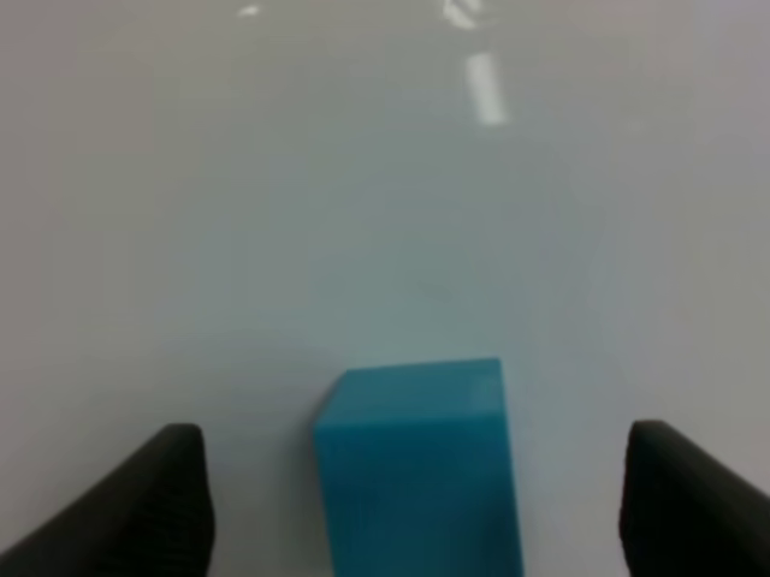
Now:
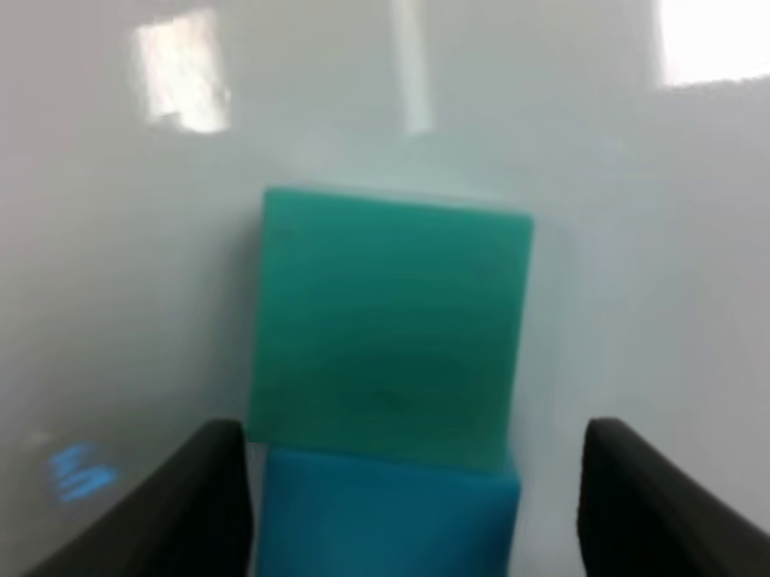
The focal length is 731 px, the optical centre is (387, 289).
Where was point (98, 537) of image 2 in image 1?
on the gripper
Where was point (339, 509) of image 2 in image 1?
out of view
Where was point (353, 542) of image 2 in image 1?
out of view
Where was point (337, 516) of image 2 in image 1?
out of view
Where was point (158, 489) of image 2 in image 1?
on the gripper
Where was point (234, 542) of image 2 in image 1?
on the gripper
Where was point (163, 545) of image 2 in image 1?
on the gripper
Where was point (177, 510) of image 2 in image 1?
on the gripper
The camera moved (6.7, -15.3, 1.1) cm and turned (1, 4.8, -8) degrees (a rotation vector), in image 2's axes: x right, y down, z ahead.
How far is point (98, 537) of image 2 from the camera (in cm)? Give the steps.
Match in image 1: it moves with the camera, so can't triangulate
Depth ≈ 8.4 cm
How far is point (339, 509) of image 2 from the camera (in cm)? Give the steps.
Match in image 1: out of view, so can't triangulate
Depth ≈ 11.0 cm
